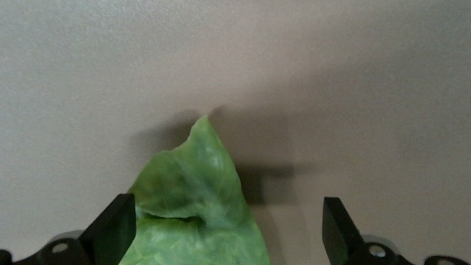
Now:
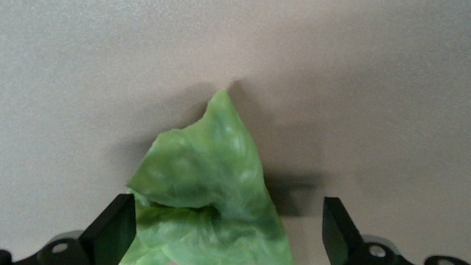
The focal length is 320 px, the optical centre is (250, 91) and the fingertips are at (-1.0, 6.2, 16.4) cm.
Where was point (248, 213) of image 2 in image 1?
[229, 221]
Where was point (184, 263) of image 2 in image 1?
out of view
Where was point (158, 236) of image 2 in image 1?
[151, 245]
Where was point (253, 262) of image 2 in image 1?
out of view
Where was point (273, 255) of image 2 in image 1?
[252, 259]
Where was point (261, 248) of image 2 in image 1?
[242, 252]
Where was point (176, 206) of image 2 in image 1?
[166, 216]
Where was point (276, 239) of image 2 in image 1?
[255, 245]
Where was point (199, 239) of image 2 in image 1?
[187, 246]
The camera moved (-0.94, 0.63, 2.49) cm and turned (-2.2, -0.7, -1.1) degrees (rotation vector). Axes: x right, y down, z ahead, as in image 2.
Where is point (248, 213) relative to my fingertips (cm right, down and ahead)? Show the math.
Match in image 1: (229, 221)
Lens distortion: small
With the camera's turn undone = (229, 221) rotated by (2.2, 0.7, 1.1) degrees = (231, 206)
Parallax in x = 231 - 248 = -17 px
Pixels from centre = 231 - 250 = -19 px
Depth = (focal length * move right - pixels from centre * move ahead) / parallax = (320 * (-0.94) - (-19) * 2.49) / (-17) = (-300.8 - (-47.31)) / (-17) = -253.49 / (-17) = 14.9 cm
Right of the camera = (x - centre x) * depth / focal length = (248 - 250) * 14.9 / 320 = -0.1 cm
Down from the camera = (y - centre y) * depth / focal length = (213 - 91) * 14.9 / 320 = 5.7 cm
From the fingertips = (right, down, depth) - fingertips = (-0.1, 5.7, 14.9) - (-1.0, 6.2, 16.4) = (0.9, -0.5, -1.5) cm
Between the fingers? yes
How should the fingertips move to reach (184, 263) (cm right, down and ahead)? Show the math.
Match in image 1: out of view, so can't triangulate
Depth ~ 16.2 cm
Right of the camera = (x - centre x) * depth / focal length = (184 - 250) * 16.2 / 320 = -3.3 cm
Down from the camera = (y - centre y) * depth / focal length = (263 - 91) * 16.2 / 320 = 8.7 cm
From the fingertips = (right, down, depth) - fingertips = (-3.3, 8.7, 16.2) - (-1.0, 6.2, 16.4) = (-2.3, 2.5, -0.2) cm
Between the fingers? no
